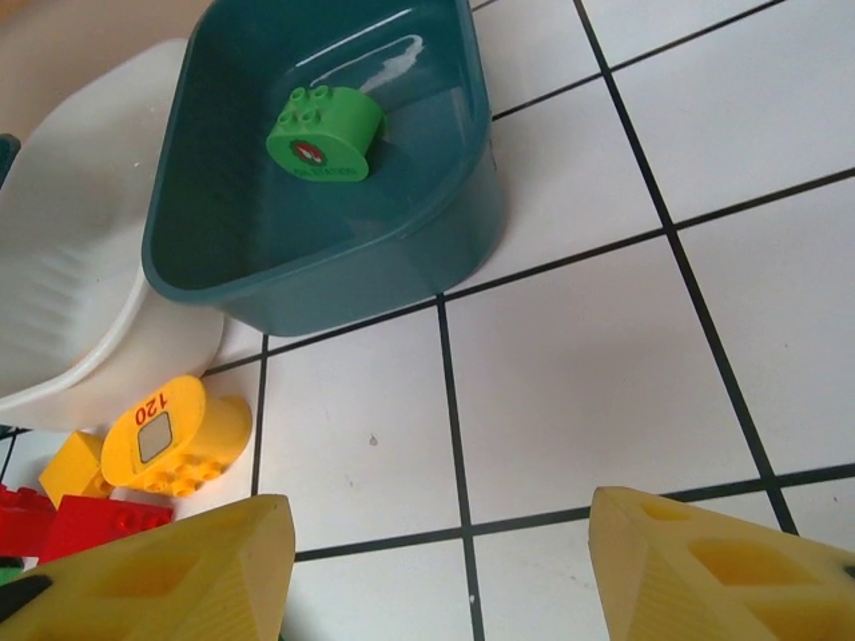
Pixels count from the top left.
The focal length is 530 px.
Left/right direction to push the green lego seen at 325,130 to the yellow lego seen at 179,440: left.
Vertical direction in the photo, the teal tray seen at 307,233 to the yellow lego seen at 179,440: down.
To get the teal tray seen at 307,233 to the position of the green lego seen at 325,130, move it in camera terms 1.4 cm right, 4.7 cm up and 2.6 cm back.
